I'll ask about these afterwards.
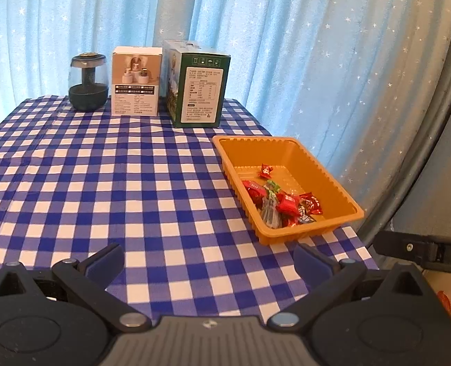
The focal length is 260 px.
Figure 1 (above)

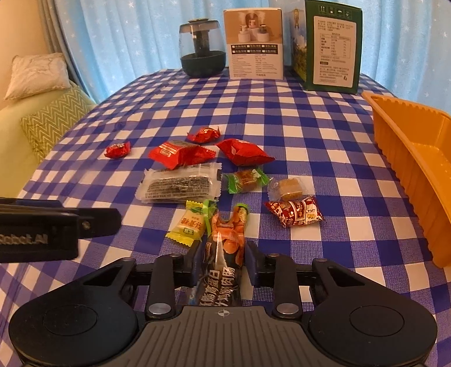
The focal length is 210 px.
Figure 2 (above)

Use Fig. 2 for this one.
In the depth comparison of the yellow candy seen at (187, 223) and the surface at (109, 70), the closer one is the yellow candy seen at (187, 223).
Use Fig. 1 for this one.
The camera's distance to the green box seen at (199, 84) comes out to 609 millimetres.
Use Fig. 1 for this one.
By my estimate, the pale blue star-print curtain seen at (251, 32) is 794 millimetres from the camera.
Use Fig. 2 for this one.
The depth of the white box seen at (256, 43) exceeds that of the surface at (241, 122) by 108 millimetres.
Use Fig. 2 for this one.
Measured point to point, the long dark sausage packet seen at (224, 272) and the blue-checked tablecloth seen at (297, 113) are 293 millimetres apart.
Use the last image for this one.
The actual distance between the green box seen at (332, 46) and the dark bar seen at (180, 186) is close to 399 millimetres.
